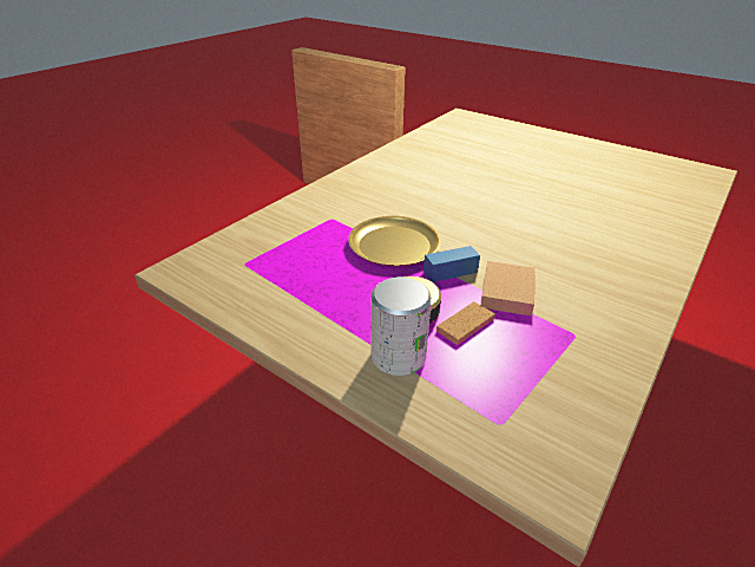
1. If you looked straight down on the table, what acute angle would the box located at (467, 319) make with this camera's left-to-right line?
approximately 42 degrees
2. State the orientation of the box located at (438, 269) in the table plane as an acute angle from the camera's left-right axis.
approximately 19 degrees
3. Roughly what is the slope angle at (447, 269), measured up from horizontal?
approximately 90 degrees
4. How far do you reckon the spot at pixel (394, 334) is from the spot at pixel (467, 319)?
approximately 16.3 centimeters
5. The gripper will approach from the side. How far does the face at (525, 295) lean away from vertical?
approximately 90 degrees
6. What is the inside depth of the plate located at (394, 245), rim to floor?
approximately 1.3 centimeters
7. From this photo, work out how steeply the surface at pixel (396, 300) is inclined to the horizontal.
approximately 0 degrees
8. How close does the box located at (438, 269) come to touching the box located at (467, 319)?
approximately 7.5 centimeters
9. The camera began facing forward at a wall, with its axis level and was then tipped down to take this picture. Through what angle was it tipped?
approximately 37 degrees
